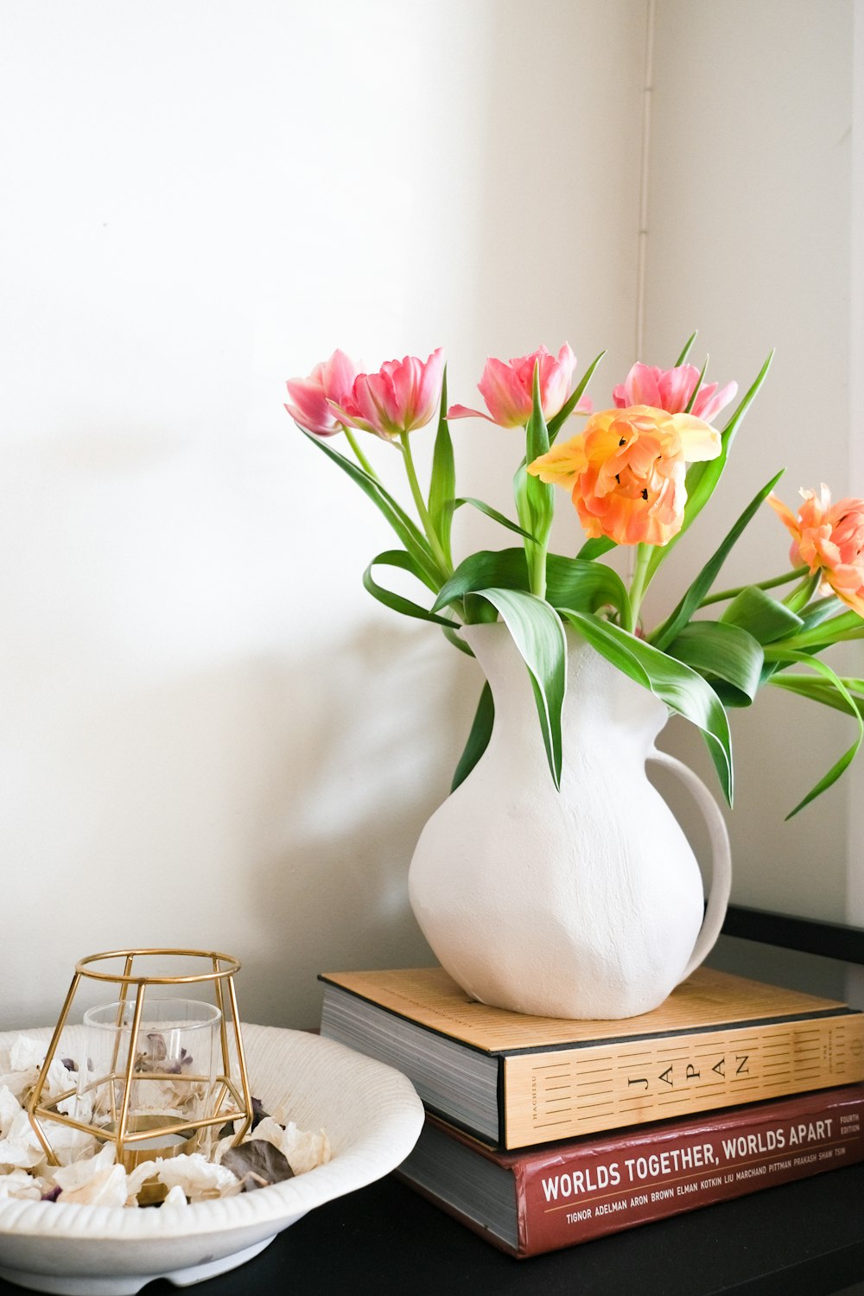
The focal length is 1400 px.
[request] The vase handle seen at (716, 860) — depth, in meters?
[reply] 0.844 metres
[request] The gold metal frame seen at (121, 1117) is how far from the camera, in meters?
[reply] 0.623 metres
[request] please estimate depth for the clear glass votive holder seen at (152, 1076)
[meters]
[reply] 0.656 metres
[request] Point (55, 332) — depth, in meters?
[reply] 0.855 metres
[request] Please verify whether the lens is less than 1.1 metres from the gold geometric candle holder seen at (152, 1057). (Y/N)
[reply] Y
[request] Could you estimate how far the green tulip leaf seen at (664, 686) is from the camera, in meters?
[reply] 0.751 metres
